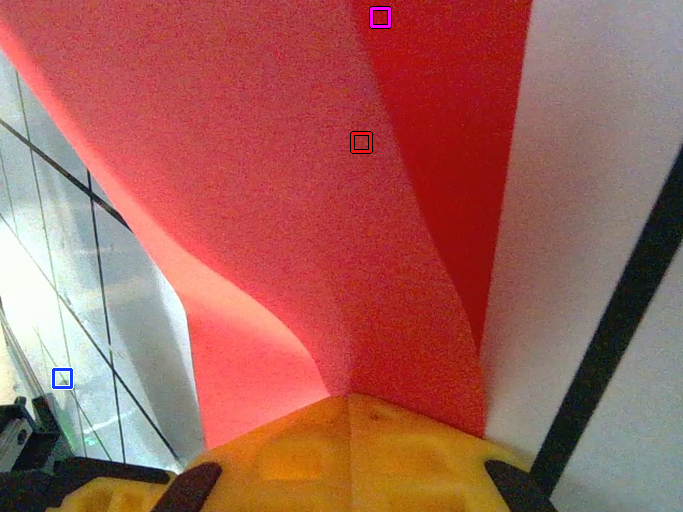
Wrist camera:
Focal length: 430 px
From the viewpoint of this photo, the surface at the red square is 7.0 centimeters away.
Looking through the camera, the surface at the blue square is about 36.3 centimeters away.
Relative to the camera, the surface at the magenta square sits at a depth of 6.2 centimeters.
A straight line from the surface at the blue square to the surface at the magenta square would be 41.5 centimeters long.
